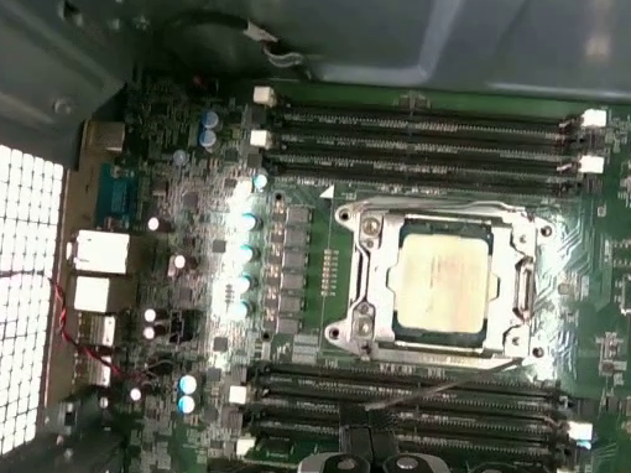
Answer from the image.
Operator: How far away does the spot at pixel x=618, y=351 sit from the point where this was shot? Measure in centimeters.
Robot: It's about 21.7 centimeters away.
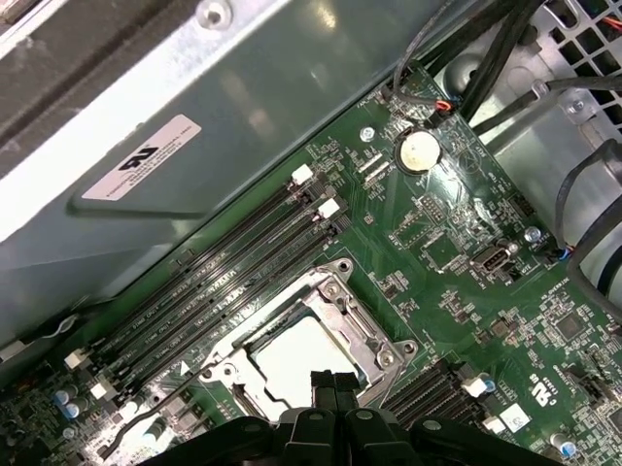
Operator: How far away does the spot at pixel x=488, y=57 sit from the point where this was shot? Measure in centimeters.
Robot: It's about 20.4 centimeters away.
